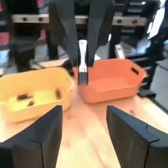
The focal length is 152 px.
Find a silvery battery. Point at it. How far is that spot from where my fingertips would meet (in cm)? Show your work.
Where the fingertips would meet: at (87, 112), depth ≈ 11.0 cm
Silvery battery: at (83, 60), depth ≈ 14.8 cm
Forward = object depth - fingertip depth = 14.8 - 11.0 = 3.8 cm
Right of the fingertips ≈ -0.1 cm
Down from the fingertips ≈ -4.3 cm
Straight-line distance = √(forward² + right² + down²) = √(3.8² + (-0.1)² + (-4.3)²) = 5.7 cm
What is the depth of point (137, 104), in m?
0.454
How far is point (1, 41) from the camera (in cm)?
220.3
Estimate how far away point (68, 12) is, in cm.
16.7
